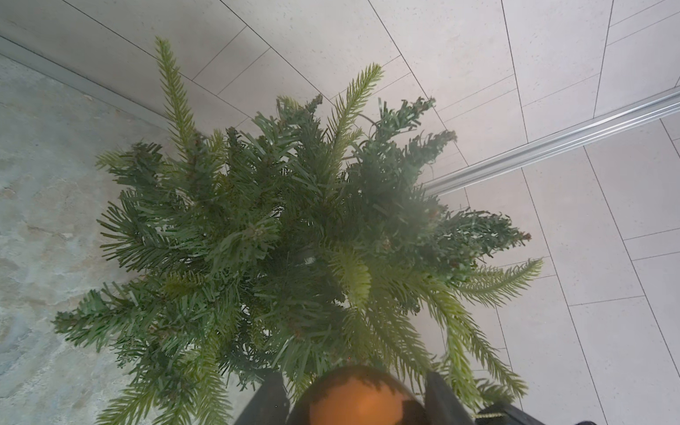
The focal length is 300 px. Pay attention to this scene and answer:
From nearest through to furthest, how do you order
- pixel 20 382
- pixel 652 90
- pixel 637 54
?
pixel 20 382
pixel 637 54
pixel 652 90

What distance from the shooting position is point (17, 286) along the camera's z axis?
0.28 m

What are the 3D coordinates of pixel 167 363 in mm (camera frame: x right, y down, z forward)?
(-101, 83, 180)

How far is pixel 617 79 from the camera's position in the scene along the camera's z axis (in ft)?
1.54

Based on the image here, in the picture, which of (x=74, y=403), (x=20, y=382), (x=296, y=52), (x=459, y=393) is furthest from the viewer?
(x=296, y=52)

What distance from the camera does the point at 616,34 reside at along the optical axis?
1.291ft

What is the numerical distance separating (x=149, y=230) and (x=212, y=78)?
0.26 m

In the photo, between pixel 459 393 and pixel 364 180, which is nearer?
pixel 459 393

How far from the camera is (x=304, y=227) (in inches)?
8.39

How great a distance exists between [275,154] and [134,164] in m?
0.08

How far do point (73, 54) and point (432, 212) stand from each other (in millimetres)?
467

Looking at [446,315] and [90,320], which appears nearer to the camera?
[446,315]

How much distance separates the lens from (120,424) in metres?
0.18

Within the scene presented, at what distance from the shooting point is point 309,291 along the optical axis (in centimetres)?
19.7

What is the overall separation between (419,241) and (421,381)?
0.07 meters

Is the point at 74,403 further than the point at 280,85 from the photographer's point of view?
No

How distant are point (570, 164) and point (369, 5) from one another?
540 mm

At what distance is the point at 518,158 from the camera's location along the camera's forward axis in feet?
2.11

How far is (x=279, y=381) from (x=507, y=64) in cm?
50.4

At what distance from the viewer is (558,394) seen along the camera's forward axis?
0.54m

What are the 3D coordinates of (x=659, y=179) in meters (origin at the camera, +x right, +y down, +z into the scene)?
(0.595, -0.059, 0.517)

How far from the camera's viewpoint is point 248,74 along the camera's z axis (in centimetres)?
41.8

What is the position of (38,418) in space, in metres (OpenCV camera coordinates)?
(-0.265, 0.170, 0.273)
